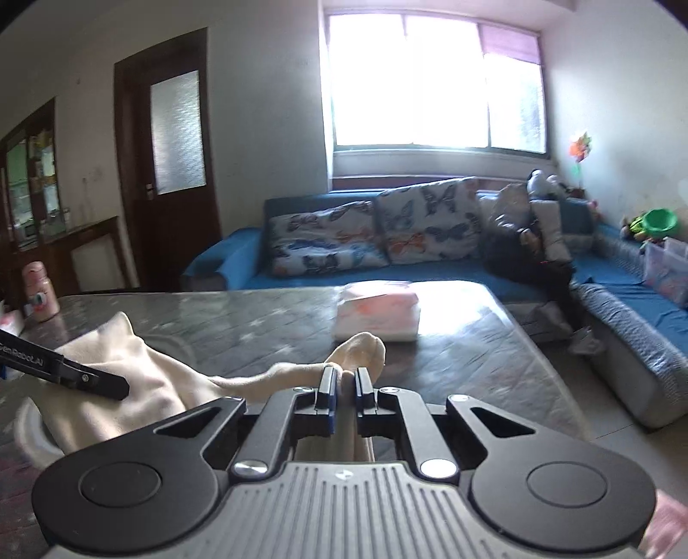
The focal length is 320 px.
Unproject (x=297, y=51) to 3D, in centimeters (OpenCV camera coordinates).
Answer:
(-29.8, -159.7, 159.8)

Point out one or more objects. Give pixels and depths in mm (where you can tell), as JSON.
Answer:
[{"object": "glossy grey counter", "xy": [241, 326], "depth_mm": 500}, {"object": "bright window", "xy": [430, 82]}, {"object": "blue sofa", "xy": [430, 275]}]

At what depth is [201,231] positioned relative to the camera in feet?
7.379

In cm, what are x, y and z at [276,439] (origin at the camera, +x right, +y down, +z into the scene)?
(-1.5, 3.2, 6.6)

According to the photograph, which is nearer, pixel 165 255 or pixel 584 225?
pixel 584 225

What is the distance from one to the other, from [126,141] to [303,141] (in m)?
1.469

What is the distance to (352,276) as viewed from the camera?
1574mm

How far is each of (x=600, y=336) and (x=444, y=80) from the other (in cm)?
235.3

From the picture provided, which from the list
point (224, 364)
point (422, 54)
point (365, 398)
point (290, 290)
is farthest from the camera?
point (422, 54)

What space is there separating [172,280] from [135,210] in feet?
2.208

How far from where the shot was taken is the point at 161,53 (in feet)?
5.165

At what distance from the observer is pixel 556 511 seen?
1.43 inches

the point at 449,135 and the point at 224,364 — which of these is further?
the point at 449,135

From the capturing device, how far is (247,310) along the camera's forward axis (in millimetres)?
553

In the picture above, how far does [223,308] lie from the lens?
0.569 metres

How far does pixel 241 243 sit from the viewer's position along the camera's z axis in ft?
5.209

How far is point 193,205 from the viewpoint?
2184 mm

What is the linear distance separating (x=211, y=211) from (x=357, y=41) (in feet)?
6.206
